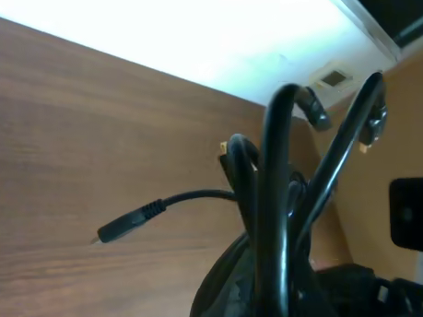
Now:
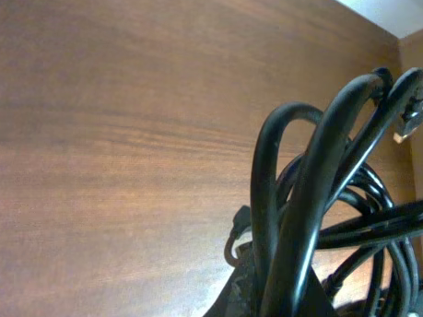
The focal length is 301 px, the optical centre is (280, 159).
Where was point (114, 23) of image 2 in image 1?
[30, 158]
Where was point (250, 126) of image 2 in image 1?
[179, 229]
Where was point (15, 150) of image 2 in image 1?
out of view
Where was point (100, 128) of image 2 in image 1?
[14, 267]
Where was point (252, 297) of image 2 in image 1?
on the gripper
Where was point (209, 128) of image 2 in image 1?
[137, 240]
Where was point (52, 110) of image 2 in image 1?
out of view
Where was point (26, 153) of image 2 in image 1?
out of view
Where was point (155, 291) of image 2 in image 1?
out of view
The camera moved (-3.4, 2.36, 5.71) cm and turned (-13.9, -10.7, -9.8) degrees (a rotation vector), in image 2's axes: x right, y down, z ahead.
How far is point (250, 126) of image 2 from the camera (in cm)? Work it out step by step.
In image 1: (179, 229)
Lens distortion: small
Without the rotation = (179, 229) rotated by (13.9, 10.7, 9.8) degrees = (236, 141)
Shift in y = 141 - 126 = 15 px
Pixels from centre = 141 - 159 = -18 px
Depth = (focal length · move down - pixels from centre · move ahead) / shift = (301 · 2.36 - (-18) · 5.71) / 15 = (710.36 - (-102.78)) / 15 = 813.14 / 15 = 54.2 cm
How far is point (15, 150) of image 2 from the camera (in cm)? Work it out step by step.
In image 1: out of view, so can't triangulate
Depth by eye ≈ 32.6 cm
